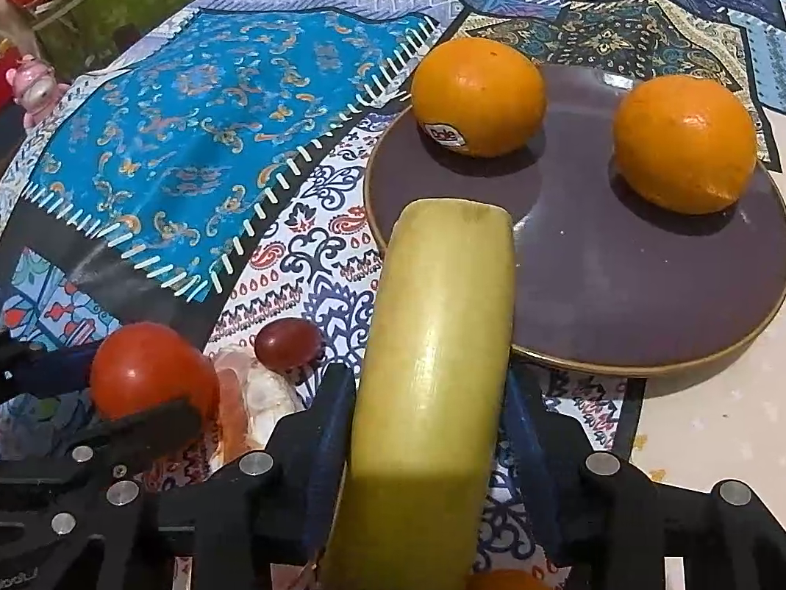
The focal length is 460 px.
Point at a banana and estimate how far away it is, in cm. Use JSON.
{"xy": [398, 559], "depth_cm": 8.6}
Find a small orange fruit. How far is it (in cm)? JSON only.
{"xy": [480, 101], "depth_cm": 18.0}
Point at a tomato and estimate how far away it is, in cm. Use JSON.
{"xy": [141, 366], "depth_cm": 12.9}
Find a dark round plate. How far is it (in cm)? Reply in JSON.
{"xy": [623, 287], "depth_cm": 16.0}
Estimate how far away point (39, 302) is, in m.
0.205
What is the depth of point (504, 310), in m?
0.111
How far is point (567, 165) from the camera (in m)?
0.205
